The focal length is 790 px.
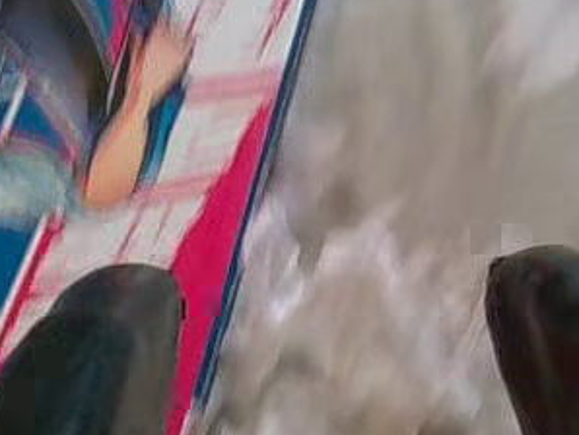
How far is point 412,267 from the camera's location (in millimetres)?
204

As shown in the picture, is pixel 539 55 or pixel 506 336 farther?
pixel 539 55

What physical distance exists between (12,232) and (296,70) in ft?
0.303

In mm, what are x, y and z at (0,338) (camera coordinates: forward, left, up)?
(193, 71, -30)

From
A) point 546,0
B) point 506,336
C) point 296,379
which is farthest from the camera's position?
point 546,0

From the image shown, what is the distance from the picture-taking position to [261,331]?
19.6 cm

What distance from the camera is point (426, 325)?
0.644 ft

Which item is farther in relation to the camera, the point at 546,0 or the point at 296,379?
the point at 546,0

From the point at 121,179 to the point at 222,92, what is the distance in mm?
39

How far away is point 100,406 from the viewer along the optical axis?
2.50 inches

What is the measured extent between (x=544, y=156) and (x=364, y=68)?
5.9 cm

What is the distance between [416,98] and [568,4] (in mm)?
61

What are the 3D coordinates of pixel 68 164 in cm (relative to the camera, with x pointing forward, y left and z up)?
(21.5, 6.0, 1.4)

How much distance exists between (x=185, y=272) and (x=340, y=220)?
0.044 m

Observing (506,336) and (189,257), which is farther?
(189,257)

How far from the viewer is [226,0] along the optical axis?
0.242m

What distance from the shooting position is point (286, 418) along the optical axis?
0.186m

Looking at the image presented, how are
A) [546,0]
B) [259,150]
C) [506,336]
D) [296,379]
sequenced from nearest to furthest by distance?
[506,336], [296,379], [259,150], [546,0]

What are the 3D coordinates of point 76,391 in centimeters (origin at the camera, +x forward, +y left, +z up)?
(6.4, 1.8, -1.4)

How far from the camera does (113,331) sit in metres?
0.074

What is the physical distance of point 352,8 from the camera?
0.248m

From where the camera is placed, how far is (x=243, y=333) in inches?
7.69

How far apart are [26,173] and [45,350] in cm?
15.5
